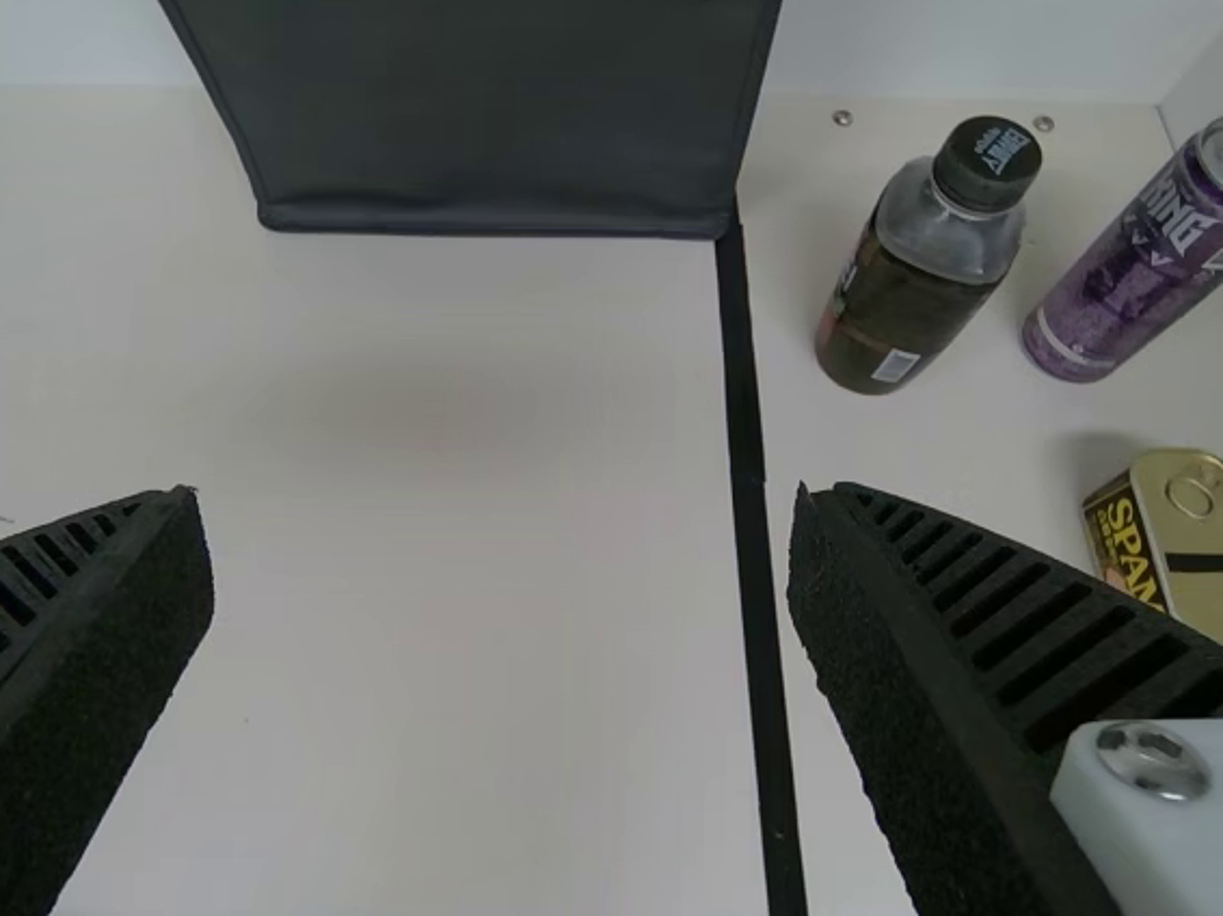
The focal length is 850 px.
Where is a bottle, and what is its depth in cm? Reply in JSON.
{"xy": [921, 262], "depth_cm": 39.1}
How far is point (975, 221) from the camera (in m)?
0.372
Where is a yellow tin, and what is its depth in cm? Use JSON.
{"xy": [1174, 534], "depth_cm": 41.4}
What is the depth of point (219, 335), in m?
0.508
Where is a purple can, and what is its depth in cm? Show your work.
Pixel: (1157, 253)
Edges: (1117, 215), (1206, 296)
Apparent span = sqrt((1206 - 1117)**2 + (296 - 215)**2) = 120 px
Actual span ~ 5.8 cm
Depth = focal length * actual span / apparent span = 850 * 5.8 / 120 = 41.1 cm
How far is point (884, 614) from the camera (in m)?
0.085
